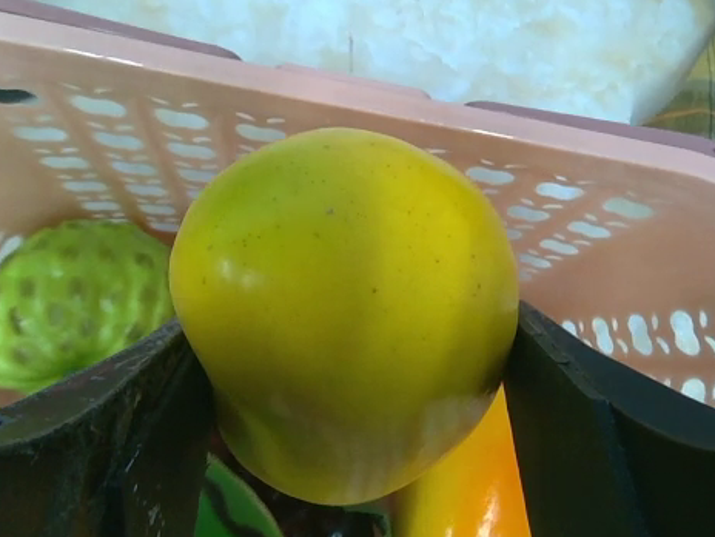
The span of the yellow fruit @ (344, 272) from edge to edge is 5.9 centimeters.
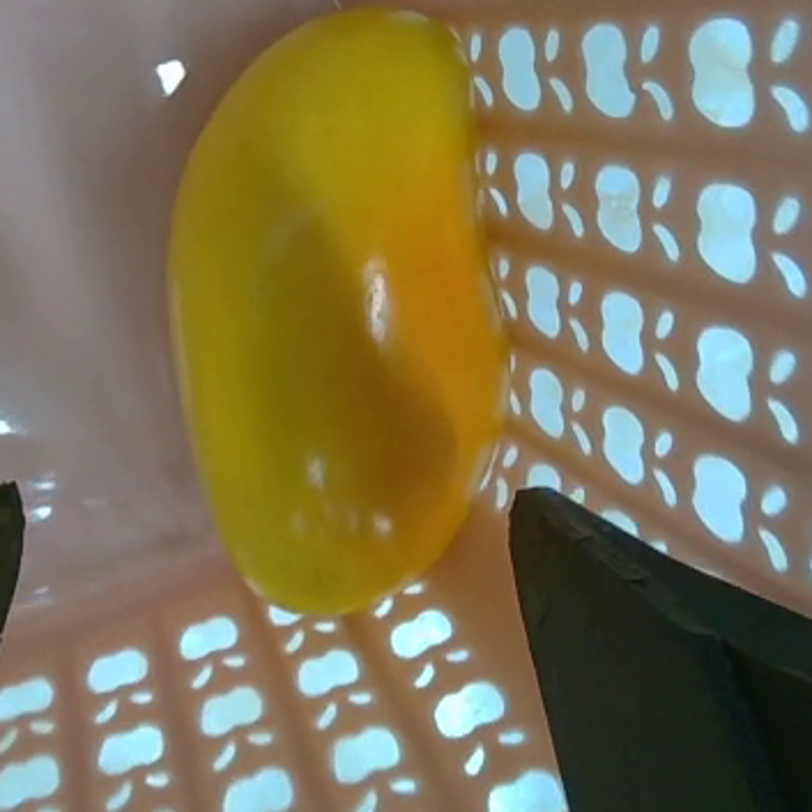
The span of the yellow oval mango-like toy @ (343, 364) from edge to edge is 6.1 centimeters.
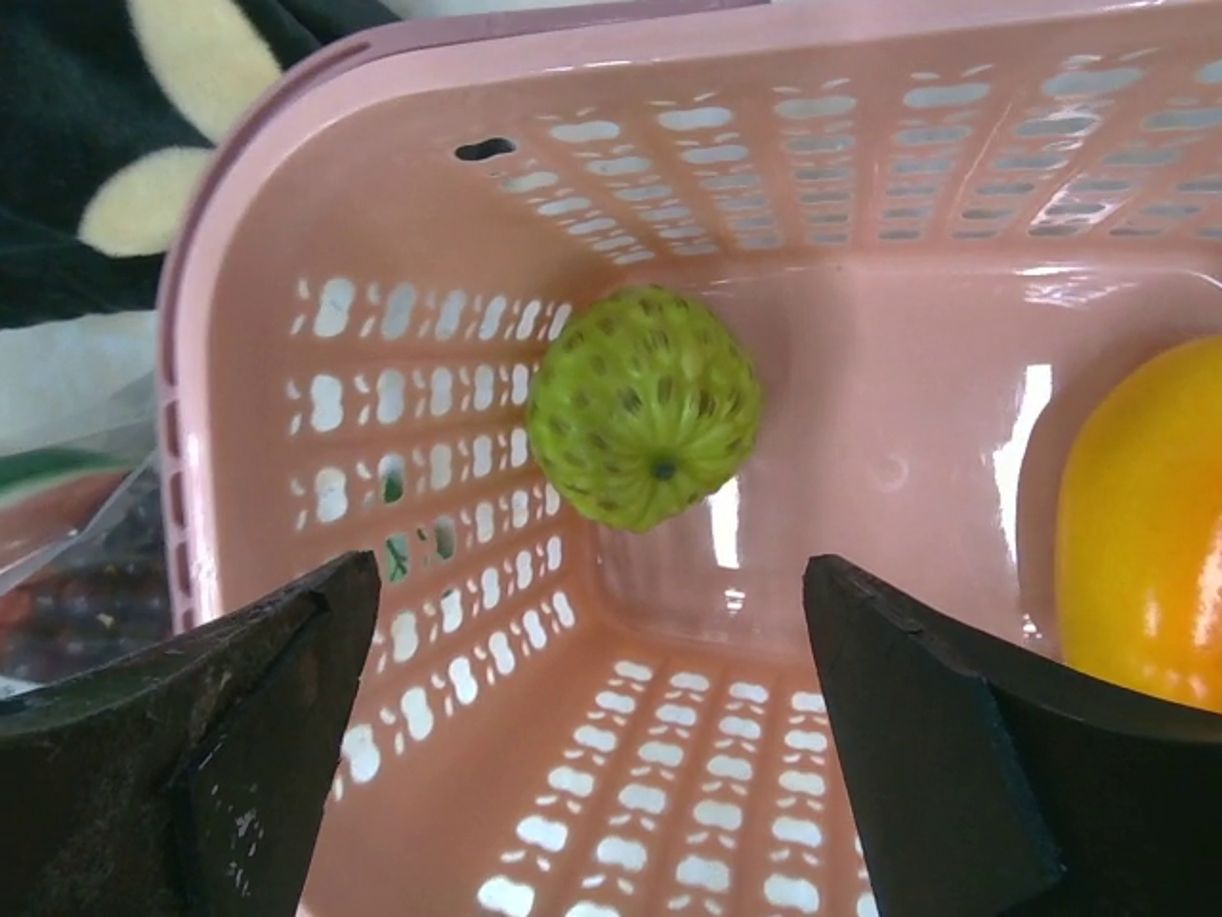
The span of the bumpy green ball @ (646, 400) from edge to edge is 7.1 centimeters.
